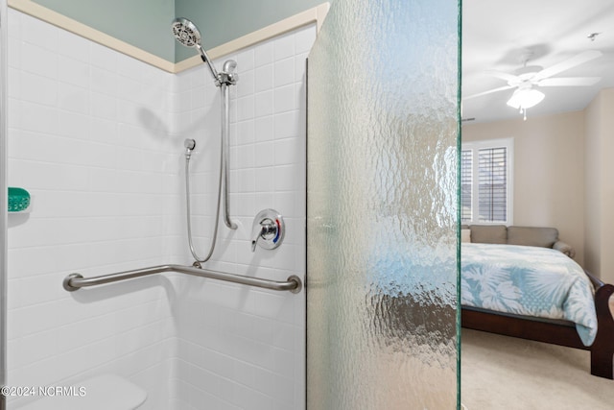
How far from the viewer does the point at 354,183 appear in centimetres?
73

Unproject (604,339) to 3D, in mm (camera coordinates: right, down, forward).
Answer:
(2028, 915, 2092)

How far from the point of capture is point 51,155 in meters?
1.10

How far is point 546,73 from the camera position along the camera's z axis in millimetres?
2896

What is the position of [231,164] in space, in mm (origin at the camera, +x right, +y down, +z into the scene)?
(-324, -173, 1321)

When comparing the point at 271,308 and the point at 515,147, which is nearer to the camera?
the point at 271,308

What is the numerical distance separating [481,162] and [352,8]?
517 cm

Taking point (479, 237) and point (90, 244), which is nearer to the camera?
point (90, 244)

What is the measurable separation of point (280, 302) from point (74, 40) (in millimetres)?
1269

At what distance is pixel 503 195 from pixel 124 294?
5324 mm

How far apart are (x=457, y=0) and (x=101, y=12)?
1.41 m

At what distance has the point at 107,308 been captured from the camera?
4.17 feet

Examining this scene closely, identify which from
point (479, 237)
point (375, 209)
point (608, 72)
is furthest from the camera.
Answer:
point (479, 237)

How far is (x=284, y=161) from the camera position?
1.19 meters

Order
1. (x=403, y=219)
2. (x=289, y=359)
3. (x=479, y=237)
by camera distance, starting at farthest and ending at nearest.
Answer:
(x=479, y=237), (x=289, y=359), (x=403, y=219)

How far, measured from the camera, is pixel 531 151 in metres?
4.66

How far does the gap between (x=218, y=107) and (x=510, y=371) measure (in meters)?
2.62

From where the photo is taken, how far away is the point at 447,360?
1.40 ft

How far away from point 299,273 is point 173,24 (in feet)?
3.24

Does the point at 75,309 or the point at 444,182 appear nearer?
the point at 444,182

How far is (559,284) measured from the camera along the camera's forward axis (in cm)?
226

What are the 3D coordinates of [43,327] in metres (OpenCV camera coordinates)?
(-0.93, 0.44, 1.09)

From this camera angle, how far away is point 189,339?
147 cm
